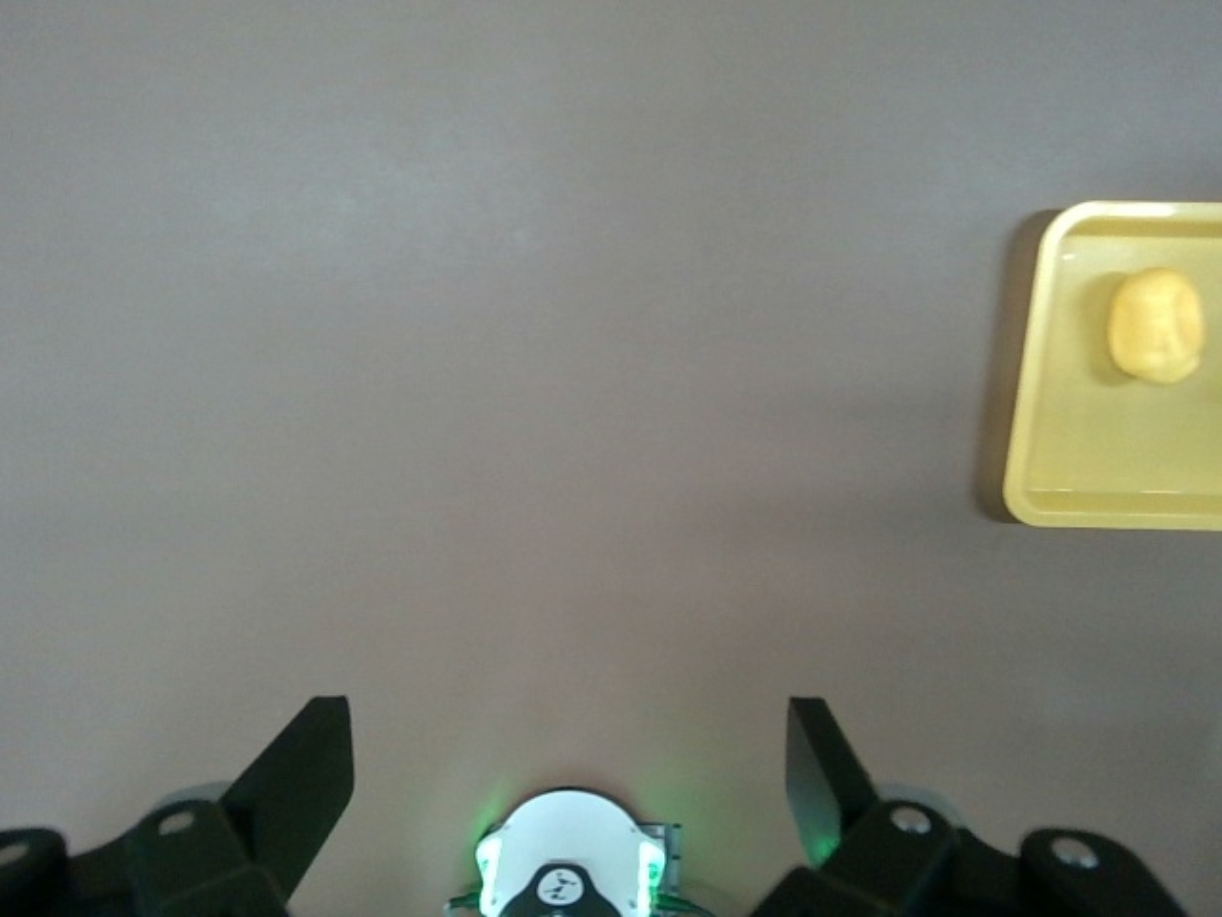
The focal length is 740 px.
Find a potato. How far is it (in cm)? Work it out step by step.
Pixel: (1156, 325)
Endpoints: (1155, 270), (1155, 383)
Span in pixels = 383 - 270 = 113 px
Physical span ≈ 8.5 cm
Distance from the camera = focal length × physical span / span in pixels = 740 × 8.5 / 113 = 55.7 cm
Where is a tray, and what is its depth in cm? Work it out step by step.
Pixel: (1030, 503)
Endpoints: (1100, 201), (1100, 528)
Span in pixels = 528 - 201 = 327 px
Physical span ≈ 26.4 cm
Distance from the camera = focal length × physical span / span in pixels = 740 × 26.4 / 327 = 59.7 cm
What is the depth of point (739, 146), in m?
0.580
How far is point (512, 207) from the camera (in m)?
0.597
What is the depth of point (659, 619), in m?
0.676
